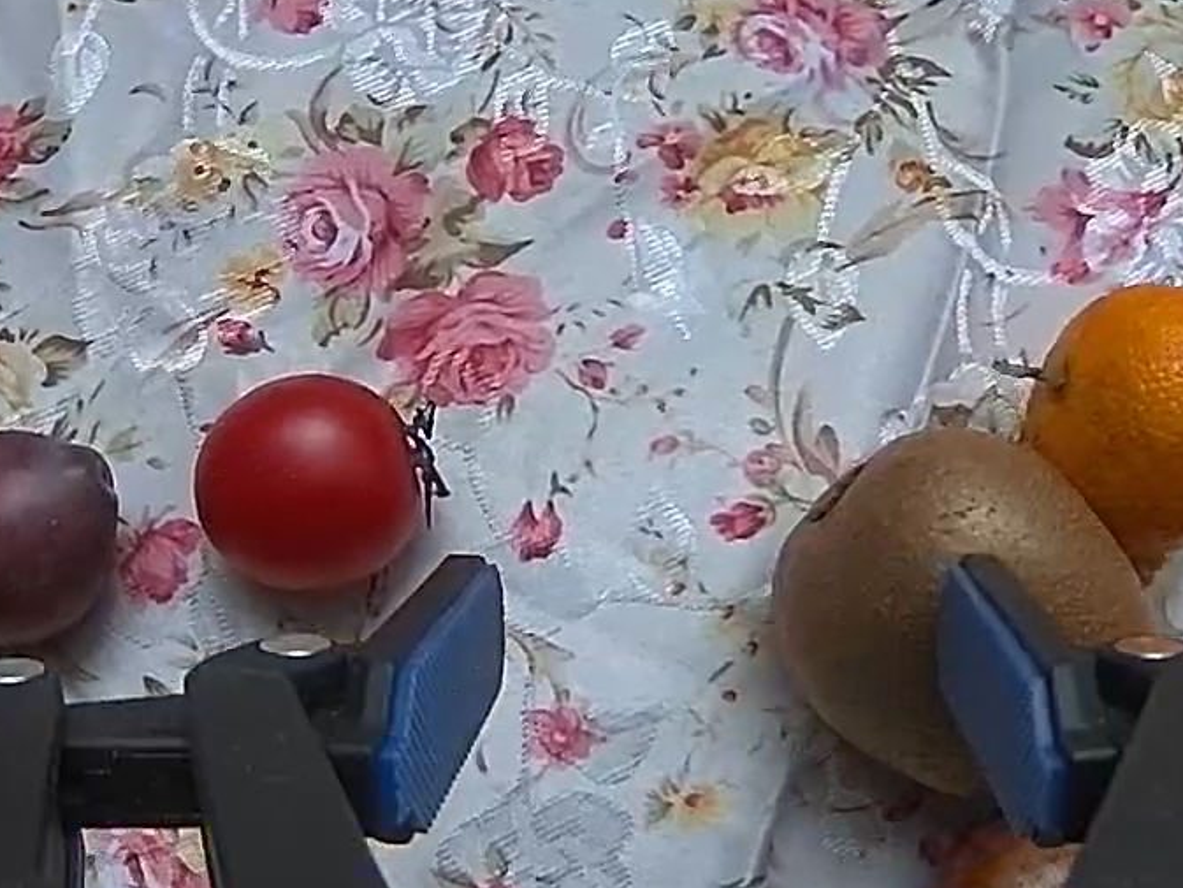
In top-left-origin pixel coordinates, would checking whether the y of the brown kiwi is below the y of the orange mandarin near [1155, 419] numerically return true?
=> no
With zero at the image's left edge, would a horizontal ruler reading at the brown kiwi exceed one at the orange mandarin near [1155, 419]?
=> no
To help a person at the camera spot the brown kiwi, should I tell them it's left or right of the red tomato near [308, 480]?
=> right
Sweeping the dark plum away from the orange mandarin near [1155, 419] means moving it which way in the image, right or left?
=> left
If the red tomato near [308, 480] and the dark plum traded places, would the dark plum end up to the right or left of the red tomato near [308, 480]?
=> right
